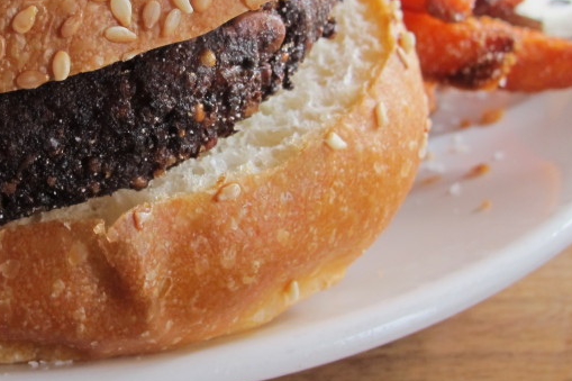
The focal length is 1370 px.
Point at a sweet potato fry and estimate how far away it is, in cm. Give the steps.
Location: (462, 50)
Endpoints: (406, 26), (511, 62)
Size in the image = √((511 − 406)² + (62 − 26)²) = 111 px
True size ≈ 2.1 cm
Depth = focal length × true size ÷ size in the image = 1370 × 2.1 ÷ 111 = 25.9 cm
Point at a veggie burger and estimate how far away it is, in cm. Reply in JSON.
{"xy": [35, 36], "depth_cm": 18.1}
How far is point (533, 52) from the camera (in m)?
0.259
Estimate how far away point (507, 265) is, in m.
0.203
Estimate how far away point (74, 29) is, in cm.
18.1
